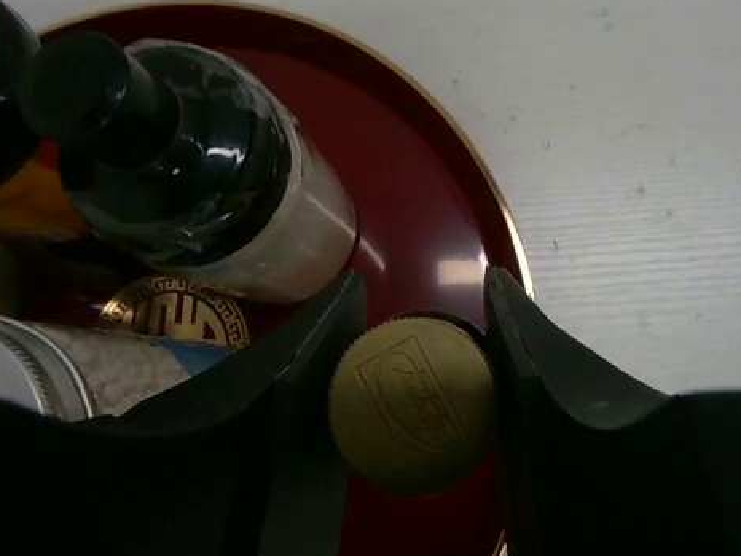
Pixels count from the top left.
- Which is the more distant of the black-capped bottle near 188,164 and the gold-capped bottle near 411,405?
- the black-capped bottle
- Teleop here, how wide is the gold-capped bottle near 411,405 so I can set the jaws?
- about 1.0 inches
